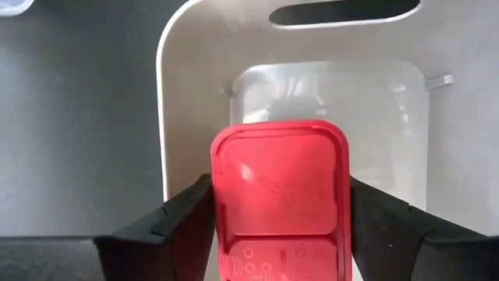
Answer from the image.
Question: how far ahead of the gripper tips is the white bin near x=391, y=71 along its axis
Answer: 67 millimeters

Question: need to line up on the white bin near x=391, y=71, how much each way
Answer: right by 77 millimeters and up by 44 millimeters

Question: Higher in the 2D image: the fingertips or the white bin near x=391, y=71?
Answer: the white bin near x=391, y=71

